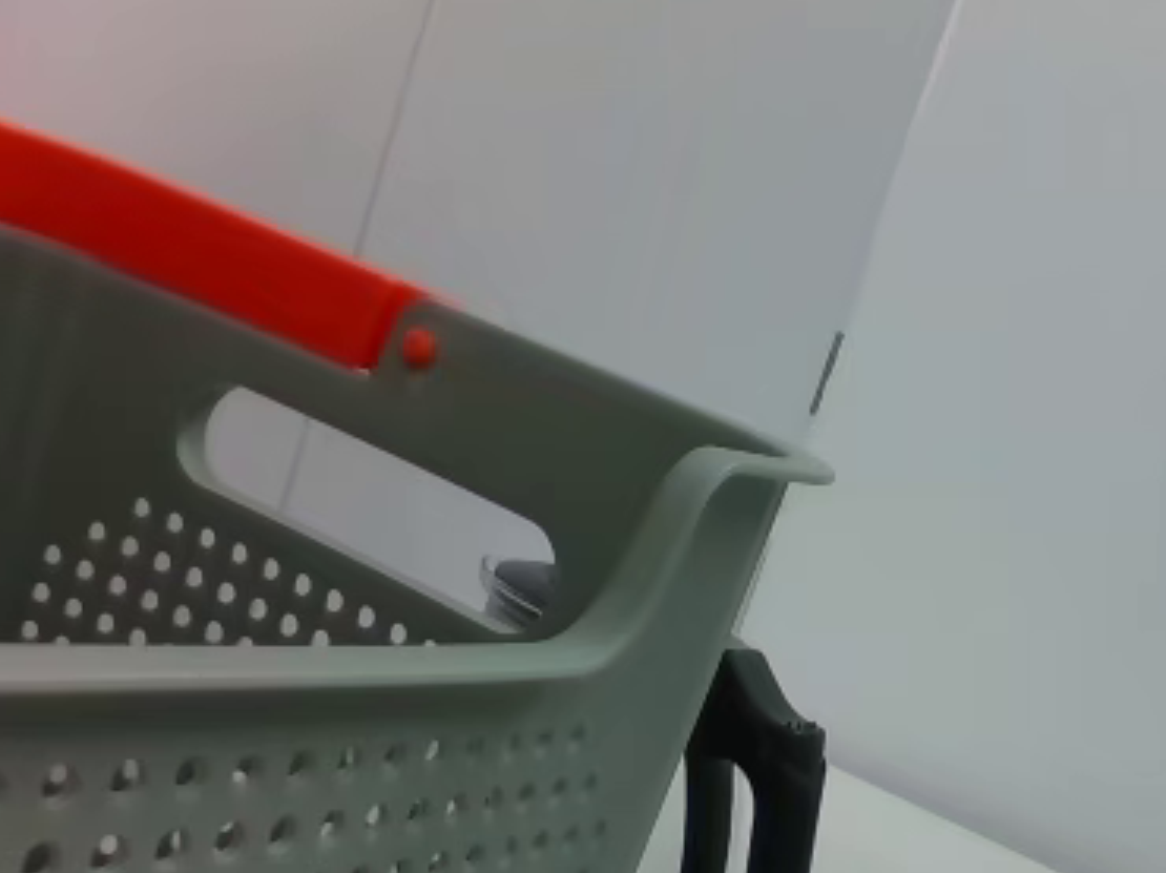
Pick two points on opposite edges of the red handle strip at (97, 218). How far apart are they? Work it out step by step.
True size: about 2.3 cm
Edges: (85, 254), (117, 162)
Size in the image = sqrt((117 - 85)^2 + (254 - 162)^2) = 97 px
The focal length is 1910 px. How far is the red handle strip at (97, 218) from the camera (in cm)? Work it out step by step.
Depth = focal length * true size / size in the image = 1910 * 2.3 / 97 = 45.3 cm
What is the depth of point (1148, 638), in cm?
92.8
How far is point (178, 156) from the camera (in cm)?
54.2
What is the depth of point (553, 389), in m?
0.417
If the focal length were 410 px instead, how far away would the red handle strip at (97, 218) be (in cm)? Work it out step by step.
Depth = focal length * true size / size in the image = 410 * 2.3 / 97 = 9.7 cm
